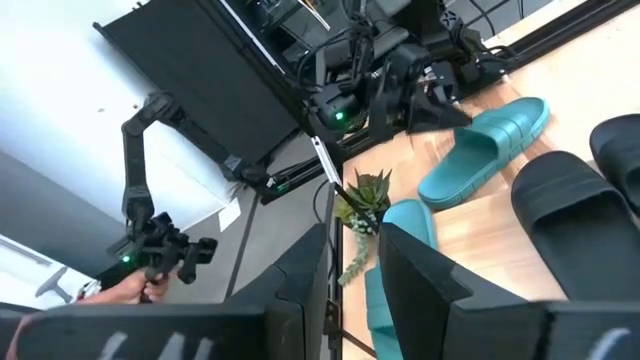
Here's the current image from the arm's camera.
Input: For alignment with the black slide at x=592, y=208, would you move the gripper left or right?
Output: Right.
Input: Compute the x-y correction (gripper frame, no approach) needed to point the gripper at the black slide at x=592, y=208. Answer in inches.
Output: The gripper should go 10.7 in right and 3.7 in down.
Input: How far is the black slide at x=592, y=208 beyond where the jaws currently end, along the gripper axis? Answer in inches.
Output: Estimated 8.5 in.
